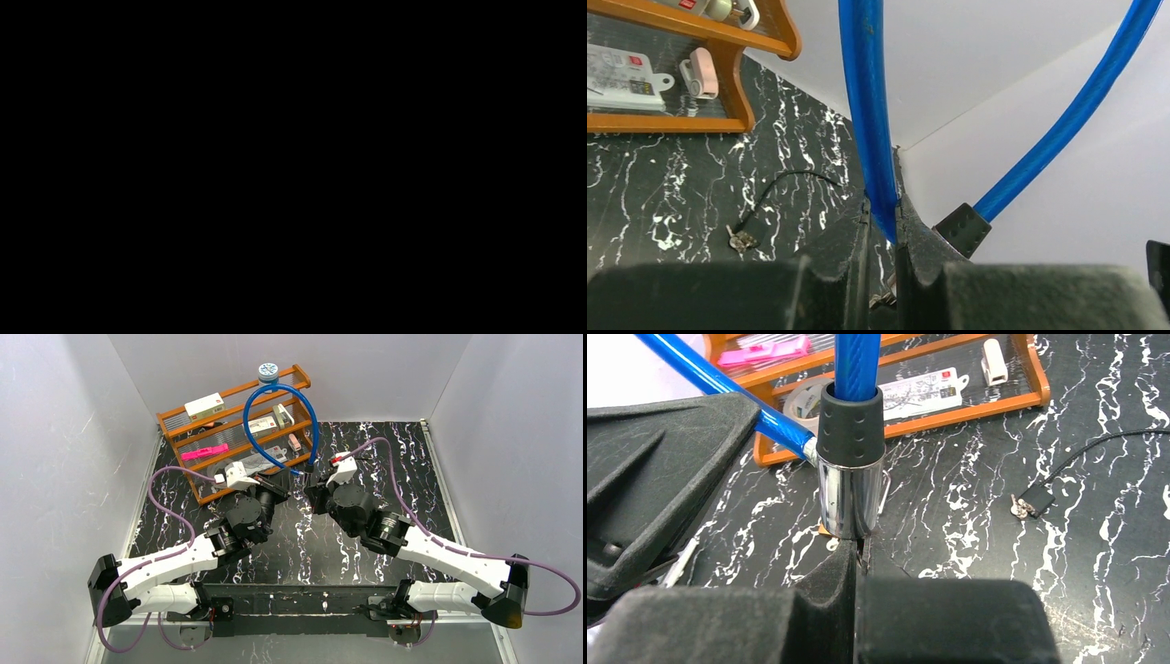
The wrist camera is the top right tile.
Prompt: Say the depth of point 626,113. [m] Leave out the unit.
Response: 0.407

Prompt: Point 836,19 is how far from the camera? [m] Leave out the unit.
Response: 0.639

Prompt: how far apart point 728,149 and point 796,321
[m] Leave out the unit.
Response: 0.529

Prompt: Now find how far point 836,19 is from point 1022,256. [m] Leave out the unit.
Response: 0.582

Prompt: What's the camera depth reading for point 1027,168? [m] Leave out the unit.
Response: 0.164

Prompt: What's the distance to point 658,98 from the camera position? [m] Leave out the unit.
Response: 0.437

